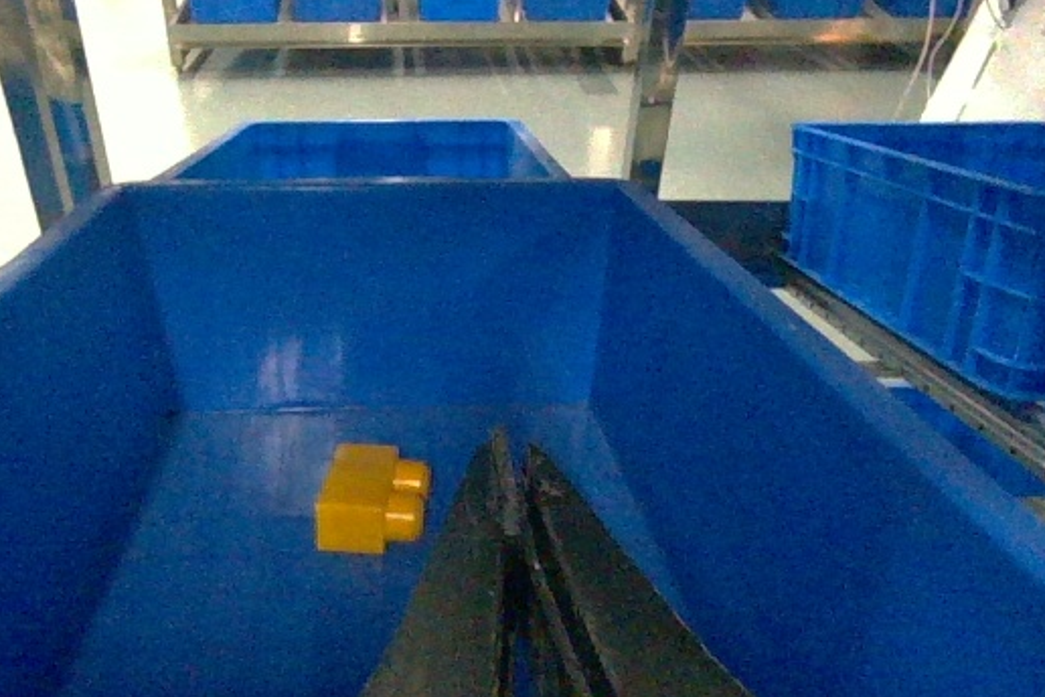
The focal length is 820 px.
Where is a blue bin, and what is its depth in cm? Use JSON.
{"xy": [347, 148], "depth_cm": 97.6}
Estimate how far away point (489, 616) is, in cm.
7.1
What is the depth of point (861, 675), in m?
0.268
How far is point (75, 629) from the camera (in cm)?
40.4
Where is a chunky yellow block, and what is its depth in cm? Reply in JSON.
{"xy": [369, 507], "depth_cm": 45.0}
